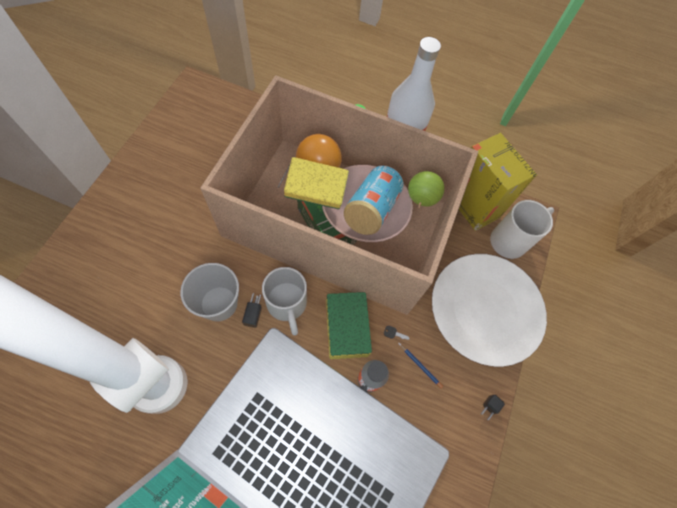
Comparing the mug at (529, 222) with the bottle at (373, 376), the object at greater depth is the mug.
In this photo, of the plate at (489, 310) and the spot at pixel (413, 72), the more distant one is the plate at (489, 310).
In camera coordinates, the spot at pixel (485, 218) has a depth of 805 mm.
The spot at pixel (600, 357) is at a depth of 1701 mm.
